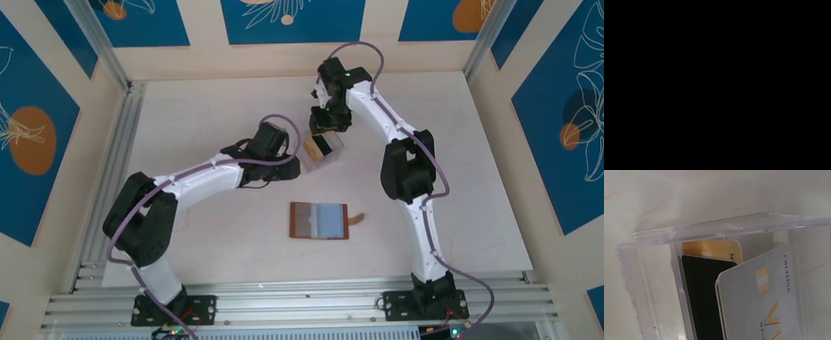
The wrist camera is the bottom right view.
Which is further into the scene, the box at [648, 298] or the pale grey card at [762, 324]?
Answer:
The box
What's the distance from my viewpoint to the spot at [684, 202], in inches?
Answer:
About 6.5 in
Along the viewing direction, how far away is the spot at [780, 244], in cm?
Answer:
About 15.7 cm
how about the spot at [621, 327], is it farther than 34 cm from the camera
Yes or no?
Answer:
No
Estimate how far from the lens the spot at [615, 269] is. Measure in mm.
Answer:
About 185 mm
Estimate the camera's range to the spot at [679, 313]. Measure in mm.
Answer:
About 181 mm
